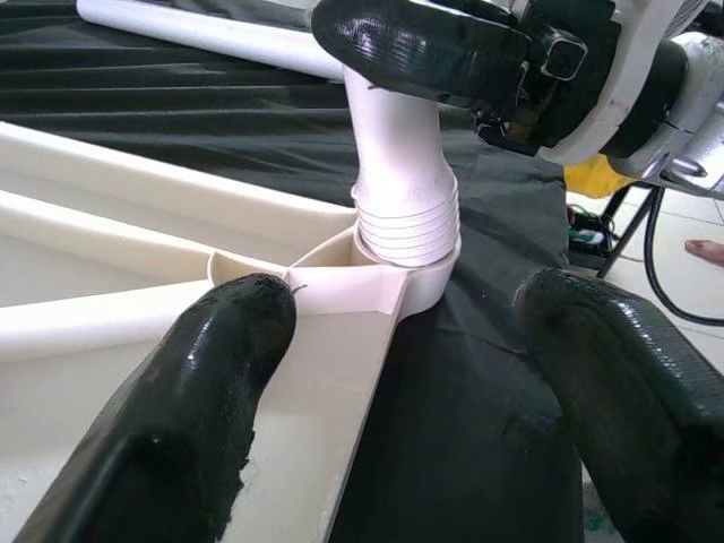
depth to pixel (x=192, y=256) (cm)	24.5
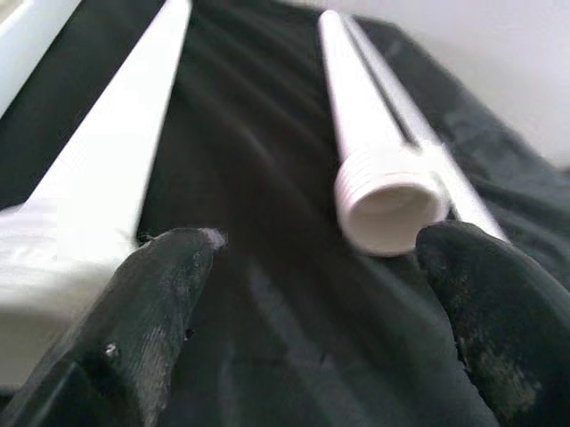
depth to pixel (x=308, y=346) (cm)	14.2
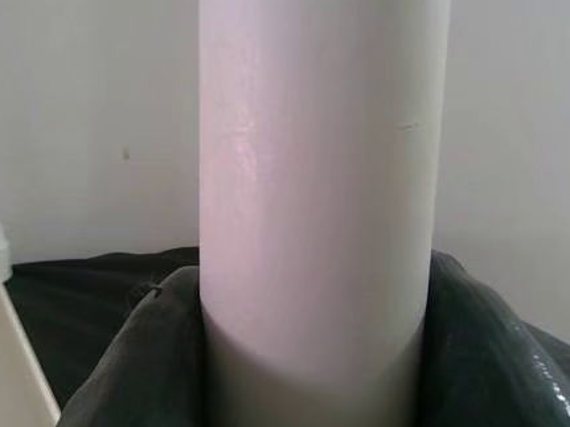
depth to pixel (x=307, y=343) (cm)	6.7
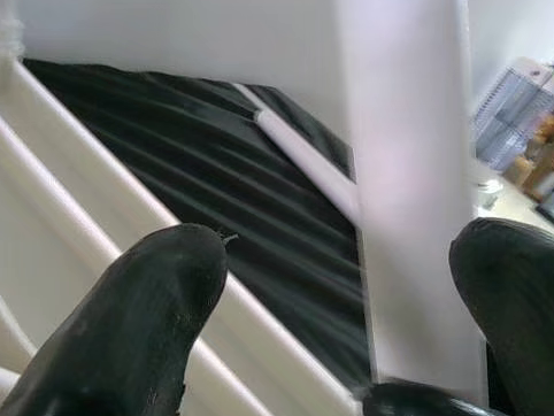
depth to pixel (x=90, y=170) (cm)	38.2
